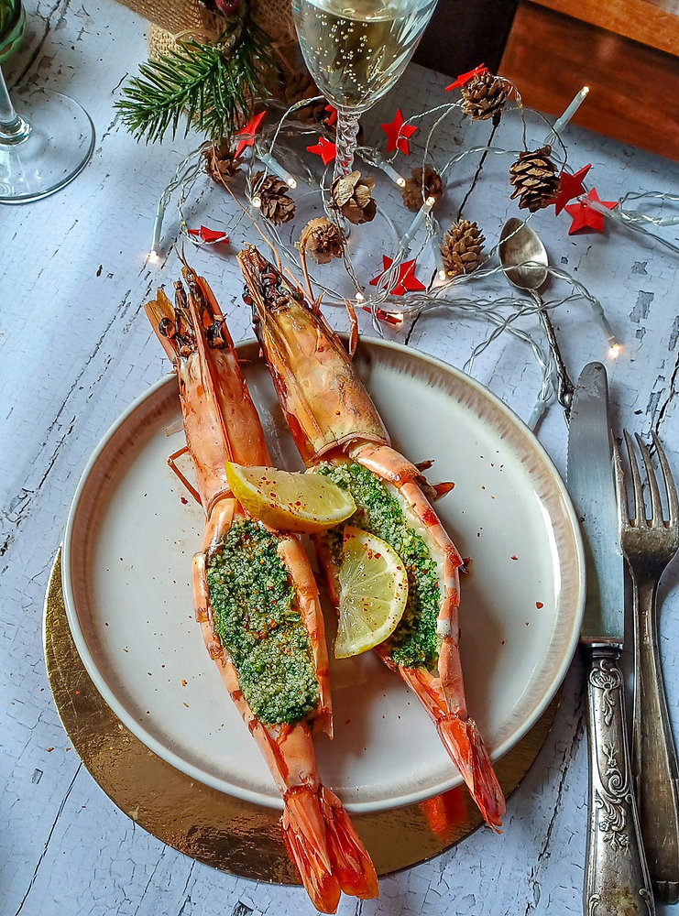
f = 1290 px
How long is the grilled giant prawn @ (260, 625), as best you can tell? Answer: 26 cm.
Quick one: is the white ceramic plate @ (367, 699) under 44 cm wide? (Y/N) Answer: Y.
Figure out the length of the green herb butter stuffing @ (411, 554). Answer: 9 cm.
